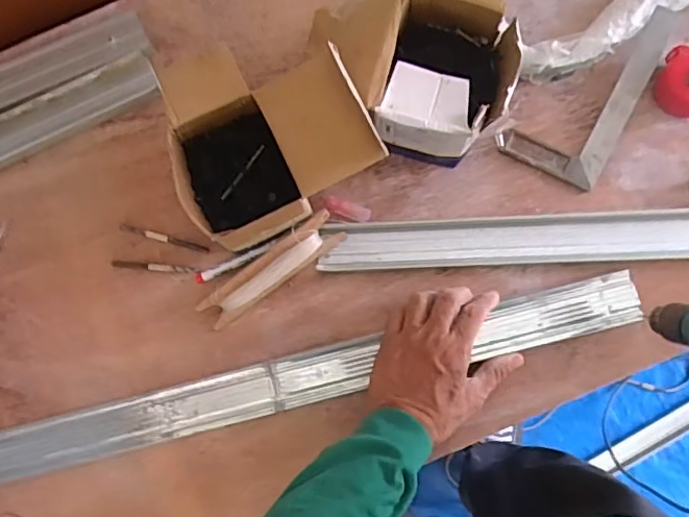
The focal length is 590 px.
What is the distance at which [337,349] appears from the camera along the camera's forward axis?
1.954 feet

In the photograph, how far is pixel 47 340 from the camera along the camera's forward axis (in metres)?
0.614

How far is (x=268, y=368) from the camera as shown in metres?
0.587

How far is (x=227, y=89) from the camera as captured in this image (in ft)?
1.833

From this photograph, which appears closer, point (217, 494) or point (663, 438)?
point (217, 494)

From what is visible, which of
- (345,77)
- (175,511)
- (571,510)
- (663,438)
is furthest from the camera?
(663,438)

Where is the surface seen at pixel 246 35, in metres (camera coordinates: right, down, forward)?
(-0.108, -0.246, 0.656)

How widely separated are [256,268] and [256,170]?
96mm

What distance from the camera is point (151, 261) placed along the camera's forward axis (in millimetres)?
619

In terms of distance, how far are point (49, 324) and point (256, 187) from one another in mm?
261

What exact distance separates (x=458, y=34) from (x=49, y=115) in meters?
0.436

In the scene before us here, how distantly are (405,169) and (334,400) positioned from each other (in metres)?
0.249

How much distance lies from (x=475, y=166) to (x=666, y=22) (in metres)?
0.236

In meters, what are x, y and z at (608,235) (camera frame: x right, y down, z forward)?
(0.263, -0.023, 0.592)

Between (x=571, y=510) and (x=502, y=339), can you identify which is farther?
(x=571, y=510)

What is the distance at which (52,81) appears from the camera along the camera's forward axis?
64.3 cm

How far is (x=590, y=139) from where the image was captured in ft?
1.990

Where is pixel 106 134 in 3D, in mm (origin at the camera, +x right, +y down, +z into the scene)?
(-256, -133, 639)

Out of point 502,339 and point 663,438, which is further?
point 663,438

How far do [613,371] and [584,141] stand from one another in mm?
233

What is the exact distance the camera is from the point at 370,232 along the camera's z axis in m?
0.618

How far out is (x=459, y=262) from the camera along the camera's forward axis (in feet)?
2.009

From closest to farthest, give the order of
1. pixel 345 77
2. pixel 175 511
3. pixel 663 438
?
1. pixel 345 77
2. pixel 175 511
3. pixel 663 438
